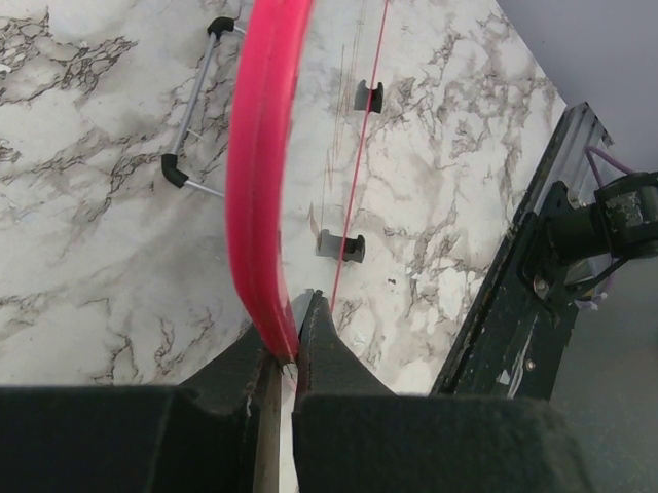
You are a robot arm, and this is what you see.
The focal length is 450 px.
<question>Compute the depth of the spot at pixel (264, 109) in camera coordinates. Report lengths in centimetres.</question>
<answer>The z-distance from the camera to the spot at pixel (264, 109) is 5.6 centimetres.</answer>
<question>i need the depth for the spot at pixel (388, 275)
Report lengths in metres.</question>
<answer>The distance from the camera to the spot at pixel (388, 275) is 0.409 metres.</answer>
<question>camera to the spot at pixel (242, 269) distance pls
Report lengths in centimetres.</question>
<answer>The range from the camera to the spot at pixel (242, 269) is 6.7 centimetres.</answer>
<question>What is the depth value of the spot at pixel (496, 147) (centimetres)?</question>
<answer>The z-distance from the camera to the spot at pixel (496, 147) is 57.4 centimetres.</answer>
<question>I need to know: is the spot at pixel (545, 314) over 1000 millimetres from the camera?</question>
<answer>no</answer>
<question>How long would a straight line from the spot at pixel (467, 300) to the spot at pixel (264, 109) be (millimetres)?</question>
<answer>The direct distance between the spot at pixel (467, 300) and the spot at pixel (264, 109) works out to 441 millimetres.</answer>
